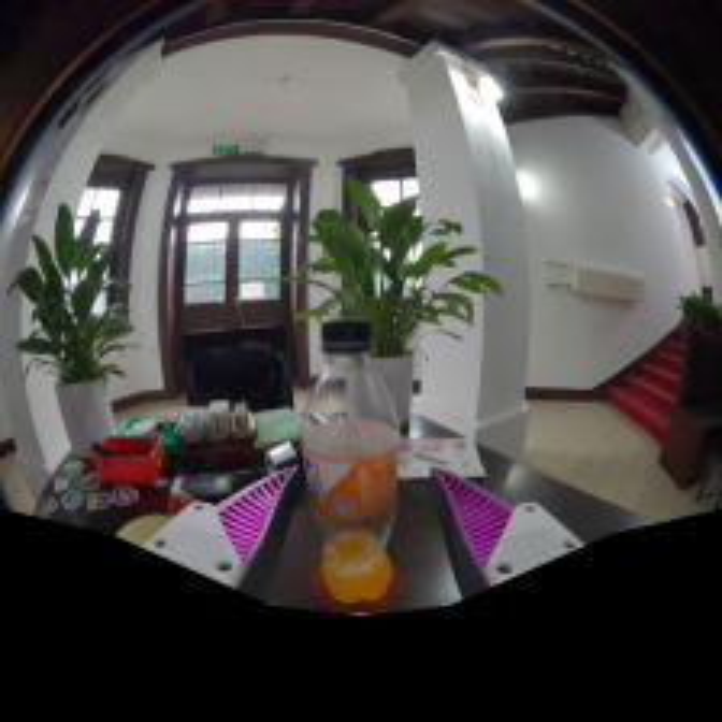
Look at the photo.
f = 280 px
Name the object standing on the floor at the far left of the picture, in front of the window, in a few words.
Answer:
A leafy potted plant
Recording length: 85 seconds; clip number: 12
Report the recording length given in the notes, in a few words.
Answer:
85 seconds
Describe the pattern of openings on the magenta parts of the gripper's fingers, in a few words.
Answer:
Rows of slanted slots between ribs
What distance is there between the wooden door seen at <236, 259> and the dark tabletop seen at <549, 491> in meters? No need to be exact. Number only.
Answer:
4.0
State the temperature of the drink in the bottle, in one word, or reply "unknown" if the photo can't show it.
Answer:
Unknown
